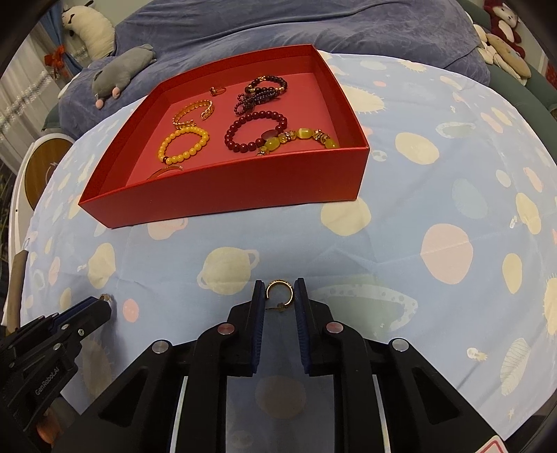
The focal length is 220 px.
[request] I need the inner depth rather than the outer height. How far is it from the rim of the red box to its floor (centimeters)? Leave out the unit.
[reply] 4.9
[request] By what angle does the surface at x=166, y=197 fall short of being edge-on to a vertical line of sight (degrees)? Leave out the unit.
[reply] 1
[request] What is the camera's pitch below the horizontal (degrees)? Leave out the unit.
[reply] 60
